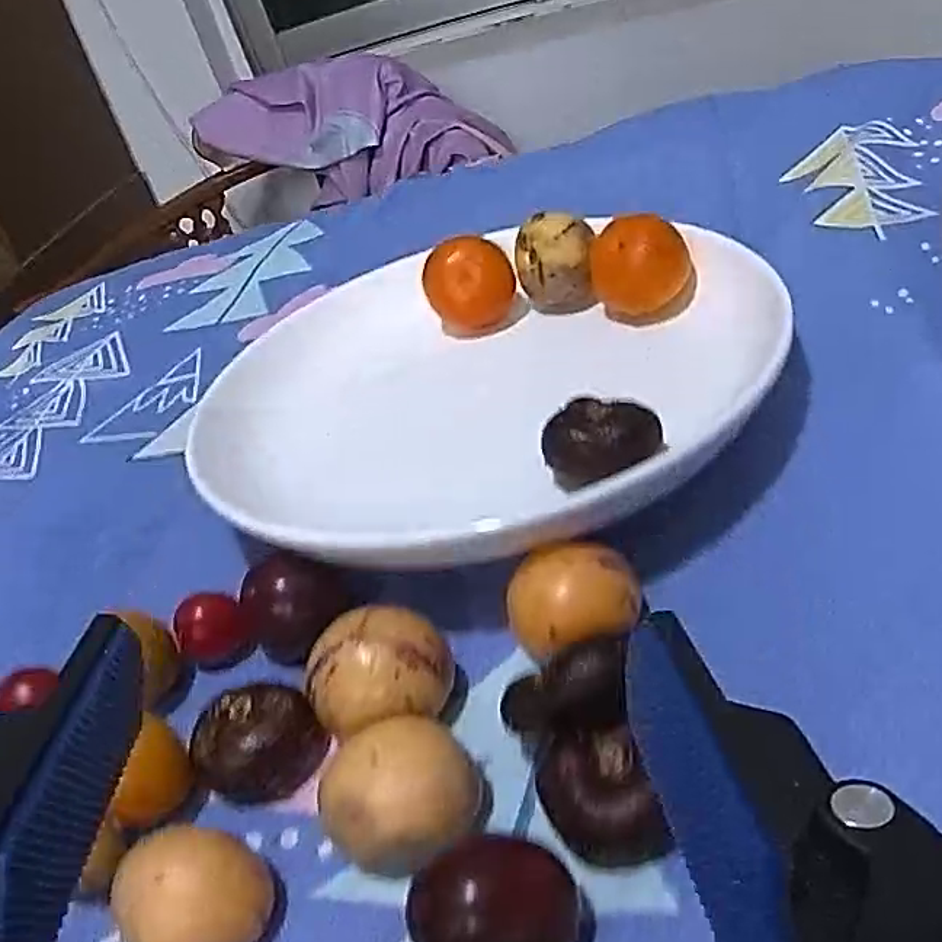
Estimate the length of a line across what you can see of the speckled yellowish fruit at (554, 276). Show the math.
Actual span ≈ 4.8 cm
Endpoints: (551, 212), (556, 312)
Apparent span = √((556 - 551)² + (312 - 212)²) = 100 px
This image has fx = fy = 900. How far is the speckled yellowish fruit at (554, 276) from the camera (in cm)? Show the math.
Depth = focal length × actual span / apparent span = 900 × 4.8 / 100 = 43.2 cm
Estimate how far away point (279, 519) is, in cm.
34.6
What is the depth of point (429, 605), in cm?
31.0
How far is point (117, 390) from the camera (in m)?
0.570
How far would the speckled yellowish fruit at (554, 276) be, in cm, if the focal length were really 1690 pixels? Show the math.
Depth = focal length × actual span / apparent span = 1690 × 4.8 / 100 = 81.1 cm
